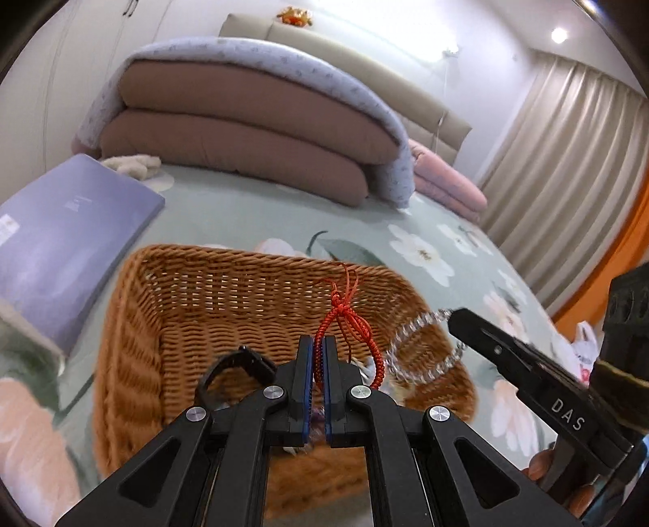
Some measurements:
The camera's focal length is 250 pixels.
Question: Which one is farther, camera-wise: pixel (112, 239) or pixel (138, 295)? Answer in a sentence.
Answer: In this photo, of pixel (112, 239) and pixel (138, 295), the more distant one is pixel (112, 239).

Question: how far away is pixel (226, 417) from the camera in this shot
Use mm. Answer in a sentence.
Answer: Pixel (226, 417) is at a depth of 69 millimetres.

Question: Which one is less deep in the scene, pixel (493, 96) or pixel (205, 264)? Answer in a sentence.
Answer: Measured from the camera, the closer of pixel (493, 96) and pixel (205, 264) is pixel (205, 264).

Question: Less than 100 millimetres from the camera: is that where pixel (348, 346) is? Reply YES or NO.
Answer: NO

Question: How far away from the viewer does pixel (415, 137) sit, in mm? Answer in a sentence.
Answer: Relative to the camera, pixel (415, 137) sits at a depth of 1474 millimetres.

